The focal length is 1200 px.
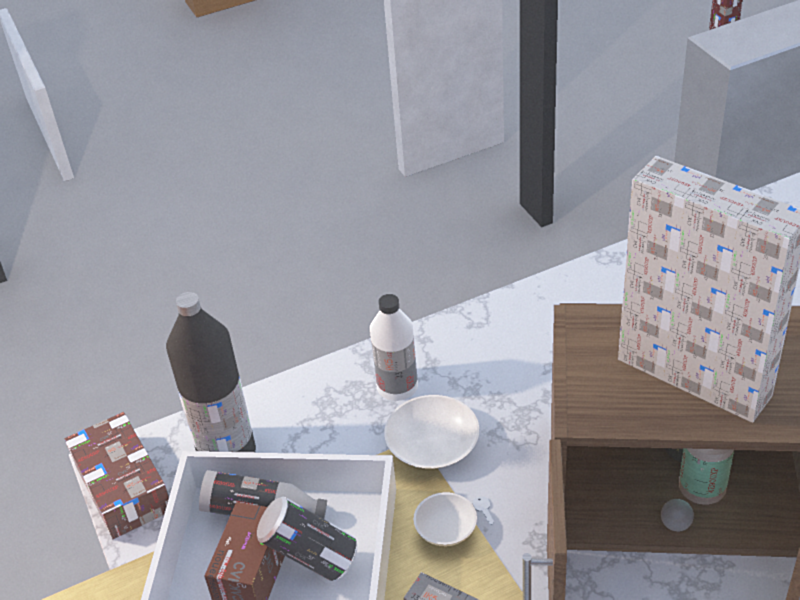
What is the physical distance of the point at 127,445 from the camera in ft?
5.697

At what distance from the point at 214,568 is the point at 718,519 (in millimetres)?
677

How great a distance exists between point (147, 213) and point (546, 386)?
2160 millimetres

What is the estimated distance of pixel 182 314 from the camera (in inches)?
62.30

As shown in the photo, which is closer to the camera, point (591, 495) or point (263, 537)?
point (263, 537)

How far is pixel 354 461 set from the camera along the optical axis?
5.477ft

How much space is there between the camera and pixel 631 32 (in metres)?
4.280

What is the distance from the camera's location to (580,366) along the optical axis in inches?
61.03

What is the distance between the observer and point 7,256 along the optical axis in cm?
360.7

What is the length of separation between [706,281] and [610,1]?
3289mm

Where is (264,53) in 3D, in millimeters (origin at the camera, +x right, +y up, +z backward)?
(-492, 894, -4350)

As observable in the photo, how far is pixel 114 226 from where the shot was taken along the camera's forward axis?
144.75 inches

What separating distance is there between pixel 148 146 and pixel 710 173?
7.170 feet

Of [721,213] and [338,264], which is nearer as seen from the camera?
[721,213]

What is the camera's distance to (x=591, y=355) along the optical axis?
1563mm

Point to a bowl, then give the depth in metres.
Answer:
(445, 519), 1.669 metres

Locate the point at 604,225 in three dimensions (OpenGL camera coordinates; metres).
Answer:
(0.600, 0.219, -3.519)
